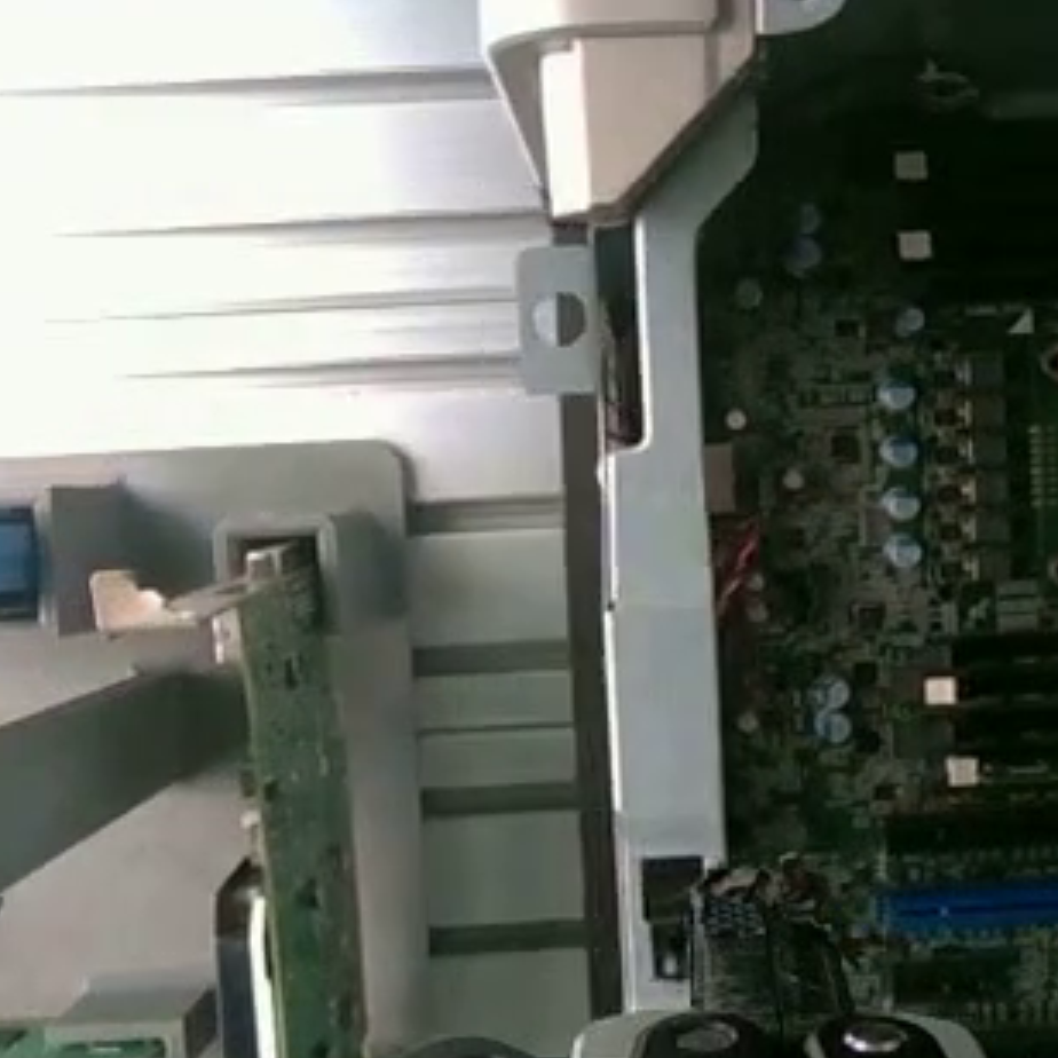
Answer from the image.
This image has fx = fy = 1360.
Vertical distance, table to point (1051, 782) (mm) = 16
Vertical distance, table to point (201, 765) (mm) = 0
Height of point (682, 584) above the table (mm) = 164
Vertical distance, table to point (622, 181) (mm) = 163
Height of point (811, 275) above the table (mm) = 18
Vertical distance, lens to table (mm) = 376
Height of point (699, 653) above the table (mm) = 166
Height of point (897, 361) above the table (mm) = 16
